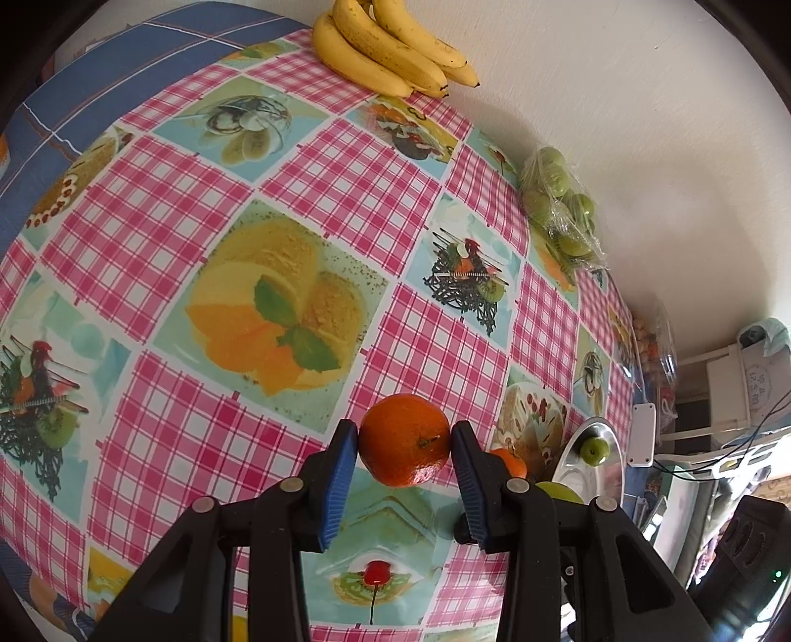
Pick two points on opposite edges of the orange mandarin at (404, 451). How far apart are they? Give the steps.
True size ≈ 3.9 cm
Opposite edges: (404, 393), (404, 487)
Size in the image = 487 − 393 = 94 px
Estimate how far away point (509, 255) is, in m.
0.300
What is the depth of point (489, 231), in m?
0.290
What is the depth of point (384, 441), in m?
0.112
